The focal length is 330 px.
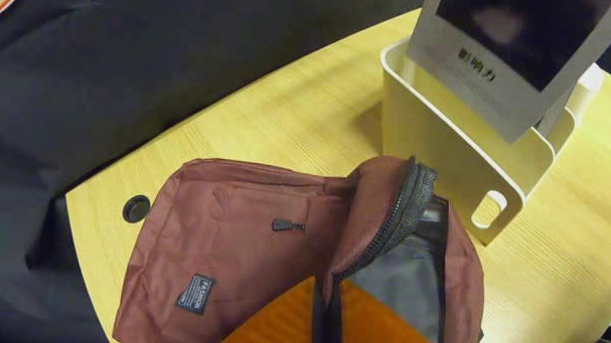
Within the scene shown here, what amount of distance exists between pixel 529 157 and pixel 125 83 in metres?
0.590

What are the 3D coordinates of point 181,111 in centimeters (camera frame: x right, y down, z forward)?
(-23.5, -12.7, 56.8)

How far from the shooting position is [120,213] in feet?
1.640

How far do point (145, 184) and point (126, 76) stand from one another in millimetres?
221

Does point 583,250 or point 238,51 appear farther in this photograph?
point 238,51

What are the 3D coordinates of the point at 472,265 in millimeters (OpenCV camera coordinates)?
(191, 125, 321)

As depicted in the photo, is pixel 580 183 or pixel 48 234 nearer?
pixel 580 183

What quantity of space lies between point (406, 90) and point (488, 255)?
0.278 metres

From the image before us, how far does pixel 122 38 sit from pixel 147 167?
27.8cm

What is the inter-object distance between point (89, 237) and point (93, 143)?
7.58 inches

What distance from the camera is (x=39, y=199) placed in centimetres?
46.4

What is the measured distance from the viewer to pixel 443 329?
289 mm

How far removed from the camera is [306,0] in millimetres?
504

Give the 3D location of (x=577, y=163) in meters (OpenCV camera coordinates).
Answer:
(0.483, -0.008, 0.424)

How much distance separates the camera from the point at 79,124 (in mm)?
427

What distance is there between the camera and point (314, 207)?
14.21 inches

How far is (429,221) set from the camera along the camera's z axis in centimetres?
35.4

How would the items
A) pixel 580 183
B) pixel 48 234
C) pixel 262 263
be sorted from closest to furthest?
pixel 262 263 < pixel 580 183 < pixel 48 234

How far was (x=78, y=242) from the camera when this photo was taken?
47.0 cm

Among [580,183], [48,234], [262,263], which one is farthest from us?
[48,234]

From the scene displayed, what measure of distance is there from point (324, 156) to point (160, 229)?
0.941 feet

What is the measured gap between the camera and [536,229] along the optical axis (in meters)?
0.383
